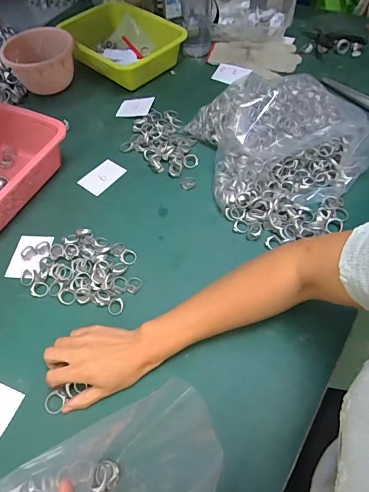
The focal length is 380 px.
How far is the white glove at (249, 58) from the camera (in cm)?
84.5
